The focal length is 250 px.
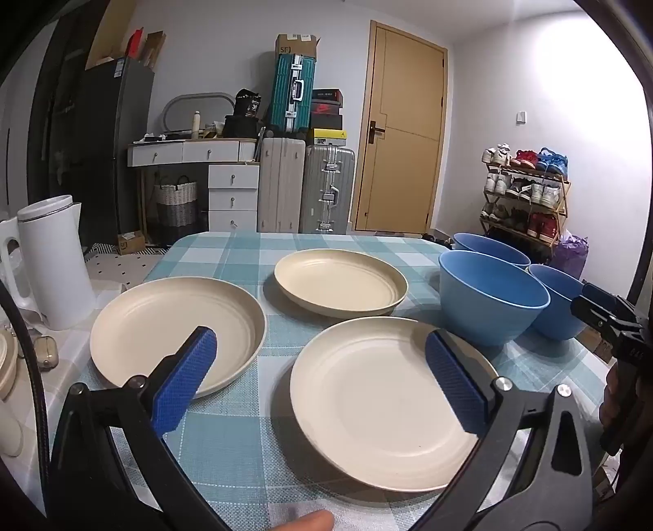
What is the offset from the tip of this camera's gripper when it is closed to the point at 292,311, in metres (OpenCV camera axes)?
(-0.039, 0.045, 0.217)

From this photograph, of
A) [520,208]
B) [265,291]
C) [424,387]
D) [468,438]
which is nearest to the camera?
[468,438]

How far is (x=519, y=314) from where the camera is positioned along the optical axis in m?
0.211

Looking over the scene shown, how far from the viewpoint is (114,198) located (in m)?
1.541

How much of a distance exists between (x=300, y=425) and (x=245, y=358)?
10.6 cm

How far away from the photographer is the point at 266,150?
177.9 cm

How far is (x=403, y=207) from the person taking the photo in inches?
116.26

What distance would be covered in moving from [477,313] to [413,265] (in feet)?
1.145

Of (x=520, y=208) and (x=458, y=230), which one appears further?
(x=458, y=230)

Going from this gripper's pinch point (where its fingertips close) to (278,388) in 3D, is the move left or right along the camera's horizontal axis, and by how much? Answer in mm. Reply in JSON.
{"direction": "left", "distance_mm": 40}

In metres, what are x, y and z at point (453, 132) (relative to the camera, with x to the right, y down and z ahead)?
(1.740, -1.616, 2.642)

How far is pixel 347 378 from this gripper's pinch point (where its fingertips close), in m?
0.126

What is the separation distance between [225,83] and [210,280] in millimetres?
2495

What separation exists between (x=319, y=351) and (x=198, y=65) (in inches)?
112.14

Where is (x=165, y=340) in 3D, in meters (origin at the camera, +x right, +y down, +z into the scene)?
(-0.181, 0.100, 0.240)

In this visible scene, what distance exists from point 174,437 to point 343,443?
0.452 ft

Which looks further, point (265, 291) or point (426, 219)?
point (426, 219)

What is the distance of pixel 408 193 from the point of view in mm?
2902

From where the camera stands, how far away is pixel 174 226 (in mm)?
1838

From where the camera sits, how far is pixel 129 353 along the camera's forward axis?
0.669 feet

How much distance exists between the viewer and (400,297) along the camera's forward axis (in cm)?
35.6

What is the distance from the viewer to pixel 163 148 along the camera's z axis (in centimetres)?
162.1

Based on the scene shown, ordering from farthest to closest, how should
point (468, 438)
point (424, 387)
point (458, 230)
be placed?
point (458, 230) > point (424, 387) > point (468, 438)

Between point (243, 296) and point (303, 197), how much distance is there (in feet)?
5.731

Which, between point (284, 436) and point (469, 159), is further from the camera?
point (469, 159)

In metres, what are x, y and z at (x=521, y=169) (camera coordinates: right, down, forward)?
(1.623, -0.696, 1.435)

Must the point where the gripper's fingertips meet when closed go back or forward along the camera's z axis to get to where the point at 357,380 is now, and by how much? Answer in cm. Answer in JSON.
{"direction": "forward", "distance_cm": 8.7}
